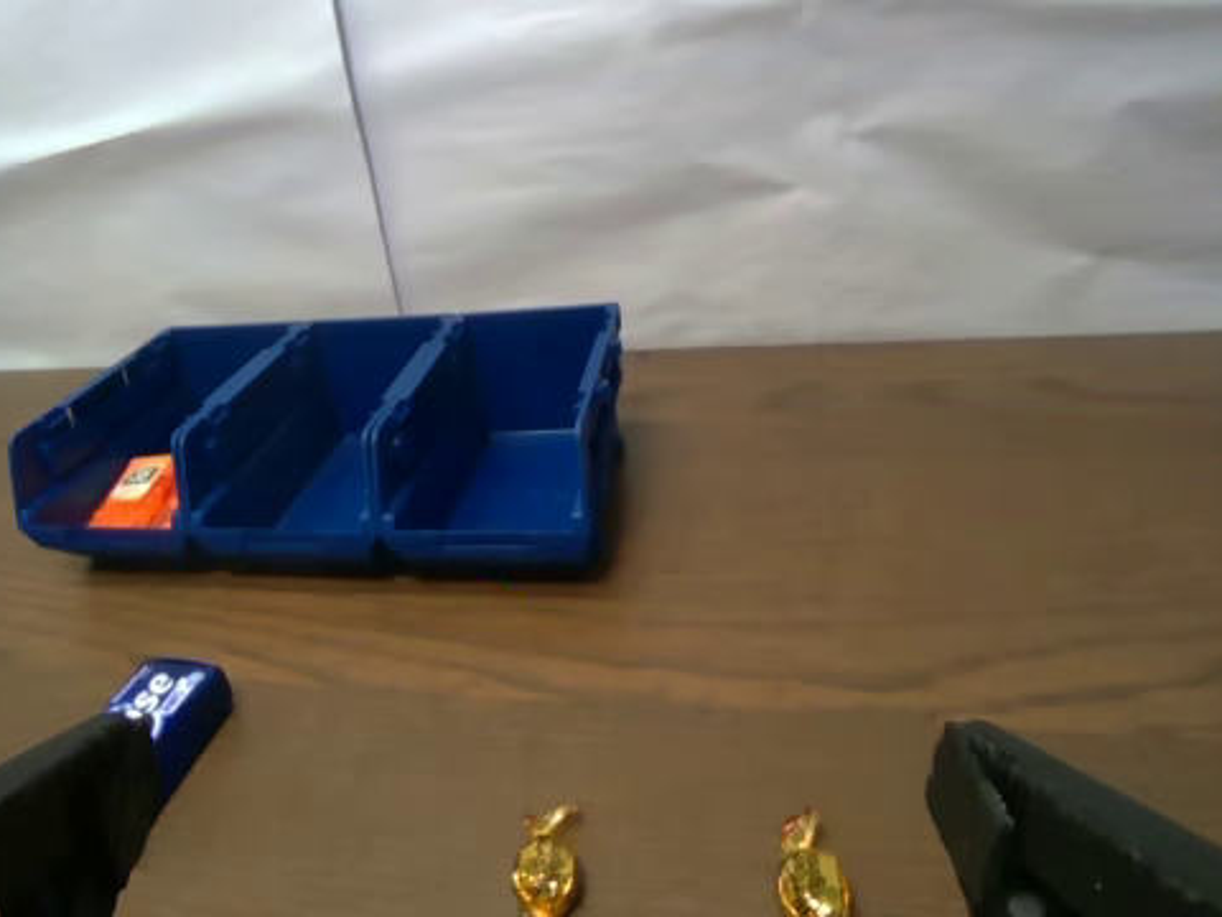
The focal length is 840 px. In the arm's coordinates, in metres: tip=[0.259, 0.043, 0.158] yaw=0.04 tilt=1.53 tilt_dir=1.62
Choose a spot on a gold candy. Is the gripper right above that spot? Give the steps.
Gold candy: pixel (543, 867)
Going straight down, the gripper lands: below the image
Offset right in the image ≈ -0.026 m
Offset up in the image ≈ 0.090 m
Image right, in the arm's axes = (cos(yaw), sin(yaw)) = (cos(0.04), sin(0.04)) = (0.999, 0.040)
Image up, in the arm's axes = (-sin(yaw), cos(yaw)) = (-0.040, 0.999)
Move = offset right × image right + offset up × image up = -0.026 × (0.999, 0.040) + 0.090 × (-0.040, 0.999) = (-0.030, 0.089) m
New position = tip + move = (0.259, 0.043) + (-0.030, 0.089) = (0.229, 0.132) m
Distance to move = √((-0.030)² + 0.089²) = 0.094 m
Lined up (within 0.02 m)? 0.094 ≥ 0.02, so no
